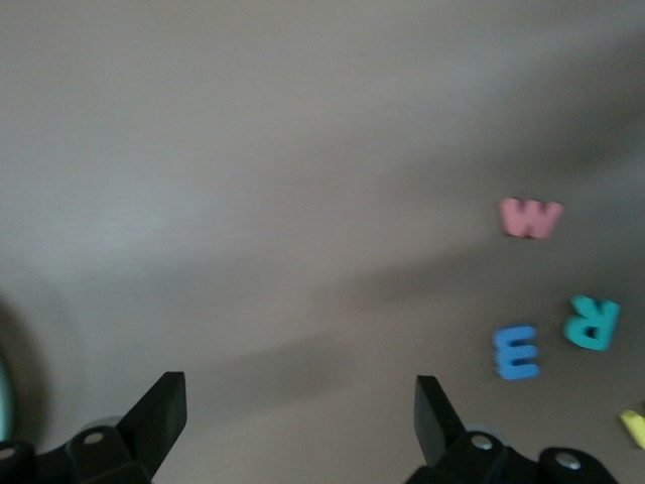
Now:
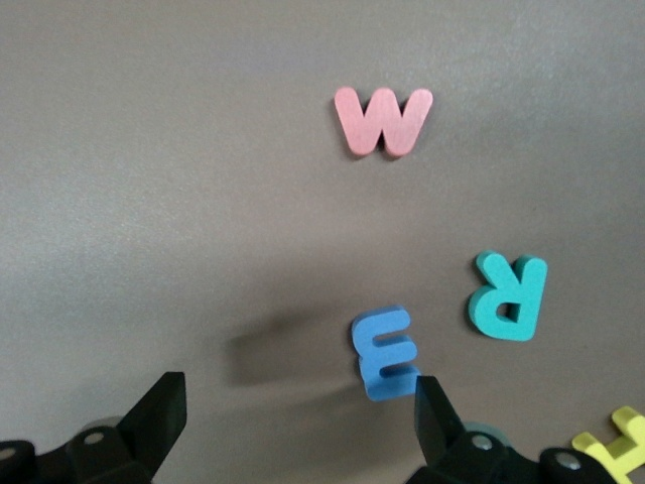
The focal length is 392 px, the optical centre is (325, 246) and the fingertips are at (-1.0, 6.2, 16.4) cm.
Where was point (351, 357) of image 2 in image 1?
[494, 352]
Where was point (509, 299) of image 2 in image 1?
[592, 325]
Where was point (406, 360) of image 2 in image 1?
[528, 356]
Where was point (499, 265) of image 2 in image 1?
[586, 303]
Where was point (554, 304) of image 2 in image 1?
[621, 329]
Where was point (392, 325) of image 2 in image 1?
[522, 334]
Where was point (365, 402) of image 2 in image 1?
[501, 380]
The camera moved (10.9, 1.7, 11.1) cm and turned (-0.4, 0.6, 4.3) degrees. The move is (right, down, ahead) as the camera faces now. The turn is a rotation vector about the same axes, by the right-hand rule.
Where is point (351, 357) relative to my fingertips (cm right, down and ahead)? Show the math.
In image 1: (494, 352)
Lens distortion: small
With the camera's turn undone = (494, 352) rotated by (0.4, -0.6, -4.3) degrees = (496, 336)
Disparity in x = 496 - 351 = 145 px
Pixels from centre = 496 - 325 = 171 px
Depth = (focal length * move right - pixels from centre * move ahead) / disparity = (392 * 10.9 - 171 * 11.1) / 145 = (4272.8 - 1898.1) / 145 = 2374.7 / 145 = 16.4 cm
Right of the camera = (x - centre x) * depth / focal length = (351 - 325) * 16.4 / 392 = 1.1 cm
Down from the camera = (y - centre y) * depth / focal length = (357 - 246) * 16.4 / 392 = 4.6 cm
Offset = (right, down, depth) - fingertips = (1.1, 4.6, 16.4) - (-1.0, 6.2, 16.4) = (2.1, -1.6, 0.0) cm
Would the fingertips close on that exact spot? maybe
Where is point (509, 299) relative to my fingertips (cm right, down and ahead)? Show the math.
In image 1: (592, 325)
Lens distortion: small
With the camera's turn undone = (592, 325) rotated by (0.4, -0.6, -4.3) degrees = (591, 302)
Disparity in x = 591 - 509 = 82 px
Pixels from centre = 591 - 325 = 266 px
Depth = (focal length * move right - pixels from centre * move ahead) / disparity = (392 * 10.9 - 266 * 11.1) / 82 = (4272.8 - 2952.6) / 82 = 1320.2 / 82 = 16.1 cm
Right of the camera = (x - centre x) * depth / focal length = (509 - 325) * 16.1 / 392 = 7.6 cm
Down from the camera = (y - centre y) * depth / focal length = (299 - 246) * 16.1 / 392 = 2.2 cm
Offset = (right, down, depth) - fingertips = (7.6, 2.2, 16.1) - (-1.0, 6.2, 16.4) = (8.6, -4.0, -0.3) cm
Would the fingertips close on that exact spot? no
